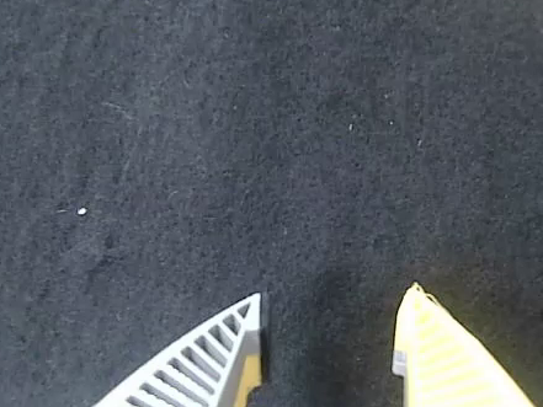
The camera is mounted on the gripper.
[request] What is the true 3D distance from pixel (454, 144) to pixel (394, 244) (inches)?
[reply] 1.1 in
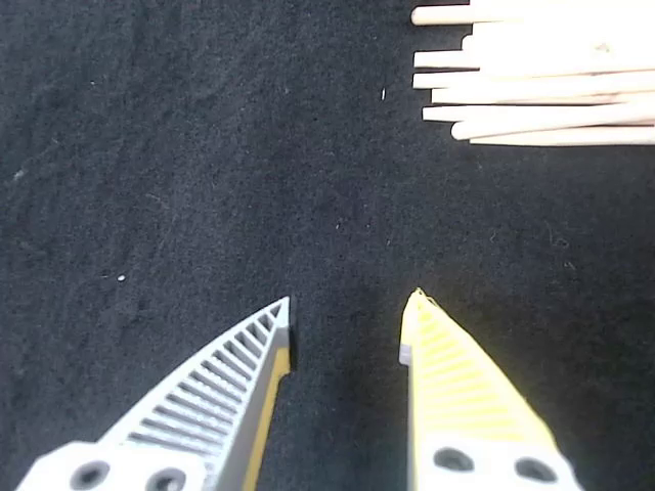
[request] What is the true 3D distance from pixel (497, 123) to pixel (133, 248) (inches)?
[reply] 5.2 in
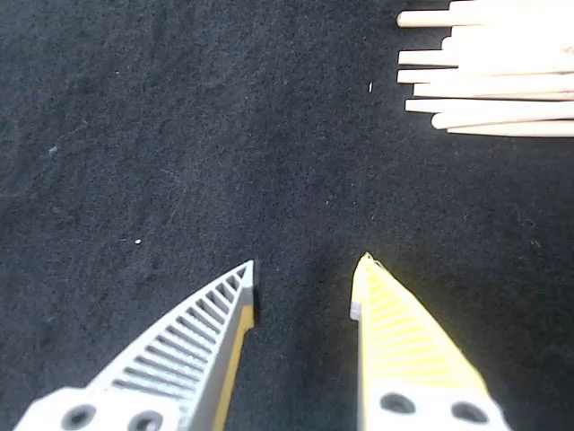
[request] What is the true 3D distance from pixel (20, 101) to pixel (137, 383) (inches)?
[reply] 6.7 in
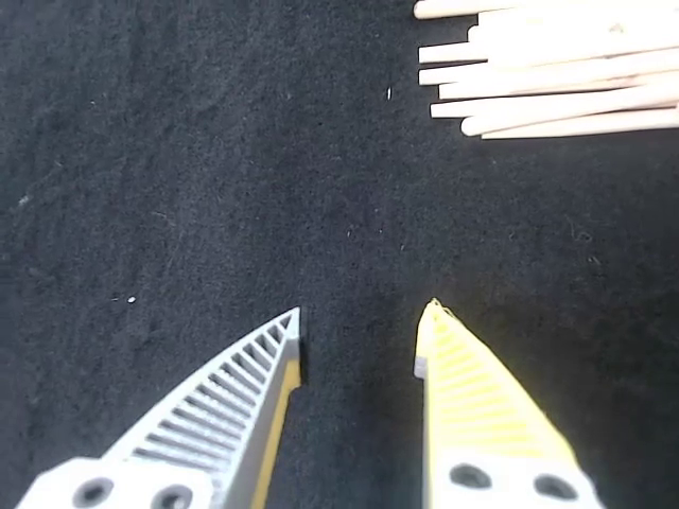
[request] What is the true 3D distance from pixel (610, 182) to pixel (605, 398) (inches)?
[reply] 2.4 in
